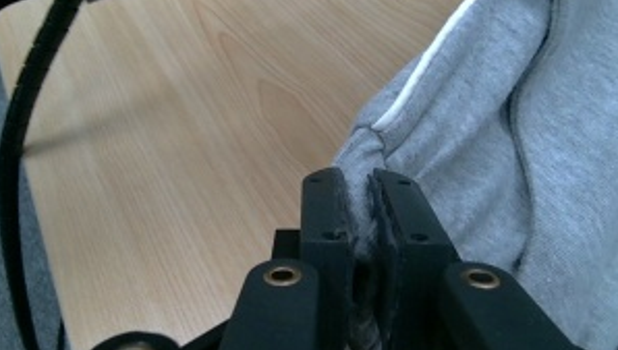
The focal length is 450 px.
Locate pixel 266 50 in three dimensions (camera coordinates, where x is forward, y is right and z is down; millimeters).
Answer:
(295, -27, -80)

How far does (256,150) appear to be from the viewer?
24.4 centimetres

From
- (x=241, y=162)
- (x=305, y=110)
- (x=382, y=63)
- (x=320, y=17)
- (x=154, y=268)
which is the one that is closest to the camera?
(x=154, y=268)

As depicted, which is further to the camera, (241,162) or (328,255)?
(241,162)

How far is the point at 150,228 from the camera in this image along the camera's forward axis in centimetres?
21.8

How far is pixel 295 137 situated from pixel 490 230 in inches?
4.55

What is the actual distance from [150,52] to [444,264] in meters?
0.276

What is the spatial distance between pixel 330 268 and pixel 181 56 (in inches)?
9.98

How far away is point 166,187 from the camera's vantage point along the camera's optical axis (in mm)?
233

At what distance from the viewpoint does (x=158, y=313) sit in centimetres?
19.1

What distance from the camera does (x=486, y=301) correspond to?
6.4 centimetres

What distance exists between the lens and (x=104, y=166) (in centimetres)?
24.4

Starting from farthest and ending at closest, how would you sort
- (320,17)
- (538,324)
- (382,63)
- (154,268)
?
(320,17), (382,63), (154,268), (538,324)

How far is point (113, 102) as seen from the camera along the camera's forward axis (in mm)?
274

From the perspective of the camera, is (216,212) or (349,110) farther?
(349,110)

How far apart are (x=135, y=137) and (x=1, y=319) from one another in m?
0.822

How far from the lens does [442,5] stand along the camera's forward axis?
0.313 meters

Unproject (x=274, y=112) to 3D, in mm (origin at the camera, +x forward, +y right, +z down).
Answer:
(260, -19, -35)

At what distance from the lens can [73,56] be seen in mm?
305

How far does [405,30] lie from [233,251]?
0.615 ft

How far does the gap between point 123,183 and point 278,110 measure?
9.3cm

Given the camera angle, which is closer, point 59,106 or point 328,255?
point 328,255

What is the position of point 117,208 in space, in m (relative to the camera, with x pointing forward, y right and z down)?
(0.226, -0.096, 0.017)
